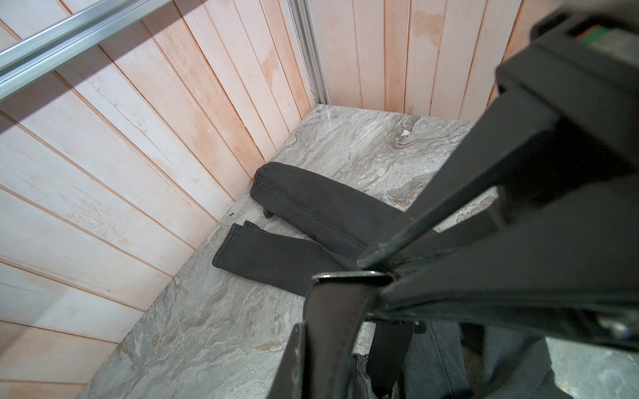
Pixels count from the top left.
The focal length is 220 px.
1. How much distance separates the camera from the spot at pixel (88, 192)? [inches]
approximately 13.5 inches
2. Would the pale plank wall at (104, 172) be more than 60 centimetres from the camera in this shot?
no
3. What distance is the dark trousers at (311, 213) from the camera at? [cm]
approximately 45.1 centimetres
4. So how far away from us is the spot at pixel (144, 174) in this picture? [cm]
approximately 39.6 centimetres
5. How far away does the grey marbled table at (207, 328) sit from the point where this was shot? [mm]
approximately 405 millimetres
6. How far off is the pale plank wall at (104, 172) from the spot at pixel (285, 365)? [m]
approximately 0.437 metres
